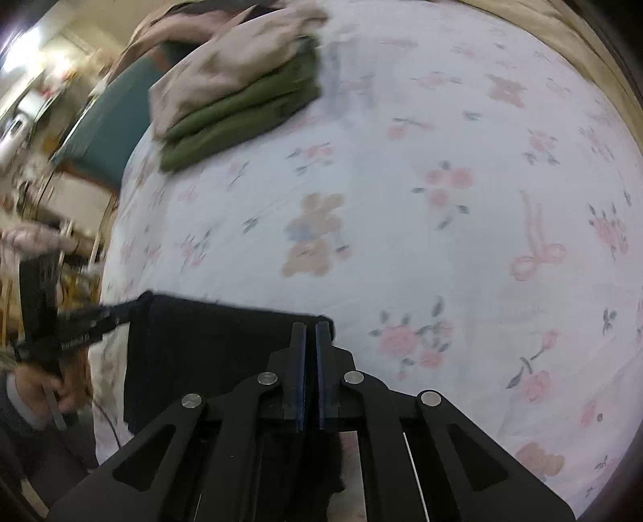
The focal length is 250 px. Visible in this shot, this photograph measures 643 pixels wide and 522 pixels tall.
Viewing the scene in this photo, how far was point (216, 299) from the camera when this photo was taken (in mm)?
217

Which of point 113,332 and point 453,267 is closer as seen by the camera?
point 453,267

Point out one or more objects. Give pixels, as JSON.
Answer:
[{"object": "pants", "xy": [209, 353]}]

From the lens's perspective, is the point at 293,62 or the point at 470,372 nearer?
the point at 470,372

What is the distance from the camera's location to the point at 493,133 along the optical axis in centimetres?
14.7

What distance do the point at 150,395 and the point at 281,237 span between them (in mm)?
218

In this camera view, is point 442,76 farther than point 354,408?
Yes

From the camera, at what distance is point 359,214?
184mm

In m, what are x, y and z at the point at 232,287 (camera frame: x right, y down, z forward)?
(-0.072, 0.018, 0.214)

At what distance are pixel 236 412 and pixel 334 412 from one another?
0.030 meters

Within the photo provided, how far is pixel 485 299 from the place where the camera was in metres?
0.125

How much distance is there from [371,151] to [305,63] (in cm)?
17.8

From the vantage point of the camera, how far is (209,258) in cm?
23.9

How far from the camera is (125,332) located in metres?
0.267

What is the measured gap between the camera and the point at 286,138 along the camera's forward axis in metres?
0.254

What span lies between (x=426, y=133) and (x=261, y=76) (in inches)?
8.27

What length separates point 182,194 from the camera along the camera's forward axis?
1.012ft

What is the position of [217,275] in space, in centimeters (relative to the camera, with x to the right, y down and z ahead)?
(-9.2, 0.8, 22.6)
